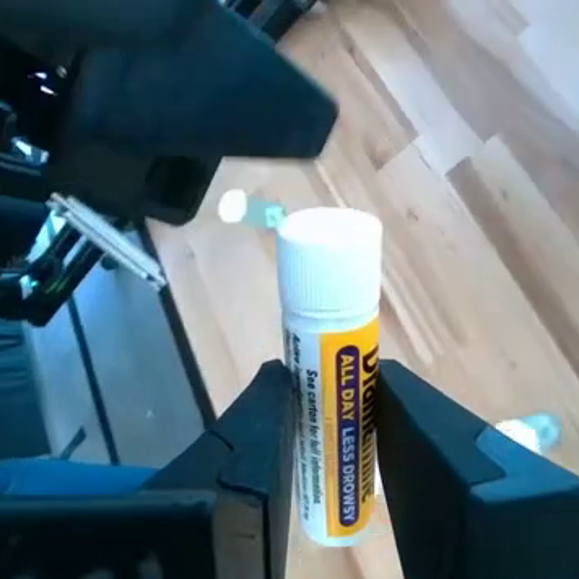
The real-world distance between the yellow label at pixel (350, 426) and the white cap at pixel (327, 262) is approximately 3.3 cm.
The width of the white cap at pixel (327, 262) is 1.7 cm.
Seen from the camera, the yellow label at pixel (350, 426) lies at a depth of 9.8 cm.
